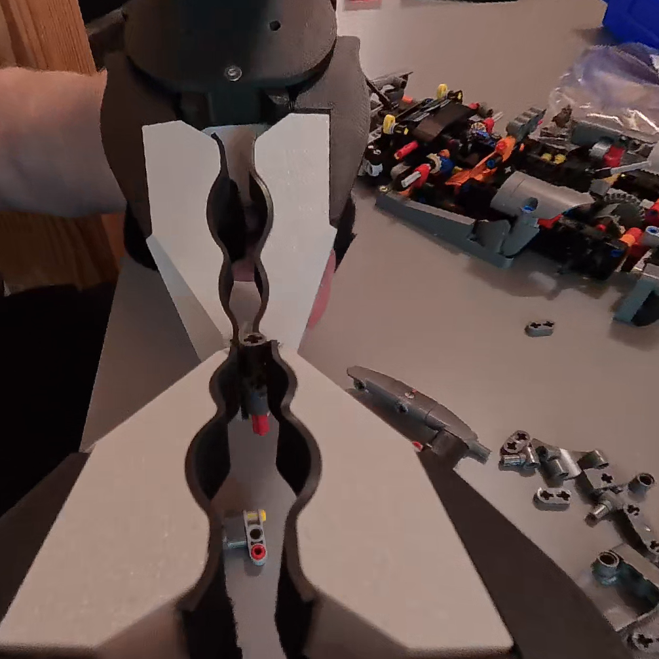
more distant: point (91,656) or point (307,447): Point (307,447)
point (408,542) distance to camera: 7.6 centimeters
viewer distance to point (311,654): 7.0 centimeters
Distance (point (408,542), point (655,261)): 29.1 centimeters
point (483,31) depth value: 61.6 centimeters
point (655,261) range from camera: 31.4 centimeters
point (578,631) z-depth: 6.6 centimeters
